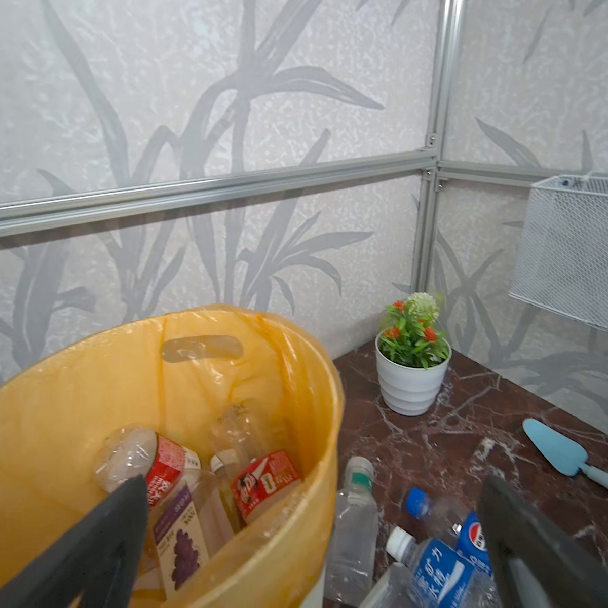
Along the image's horizontal axis, which side of the jaws does the plastic bottle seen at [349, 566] fall on? Format: JSON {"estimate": "right"}
In the camera image, which side of the gripper is the red label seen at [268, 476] on: left or right? Format: JSON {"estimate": "left"}
The red label is where the bin seen at [1, 488] has to end up. Which way does it move, left or right? Format: JSON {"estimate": "right"}
Horizontally in the image, which side of the white cap seen at [400, 541] is the gripper on? Format: JSON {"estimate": "left"}
i need to know: does the white cap seen at [400, 541] go farther from the camera or closer to the camera when it's moved to the bin seen at [1, 488]? Format: JSON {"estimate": "closer"}
